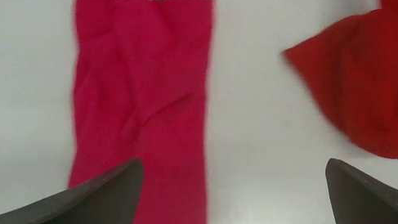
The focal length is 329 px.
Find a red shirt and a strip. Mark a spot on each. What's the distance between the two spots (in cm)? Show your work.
Red shirt: pixel (381, 86), depth ~ 45.3 cm
Strip: pixel (140, 110), depth ~ 45.6 cm
Offset across the image ~ 33.4 cm
Depth offset = 45.6 - 45.3 = 0.3 cm
Total distance = sqrt(offset across the image**2 + depth offset**2) = sqrt(33.4**2 + 0.3**2) = 33.4 cm
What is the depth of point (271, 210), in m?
0.487
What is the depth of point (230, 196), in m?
0.481
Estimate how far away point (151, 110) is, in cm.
45.9
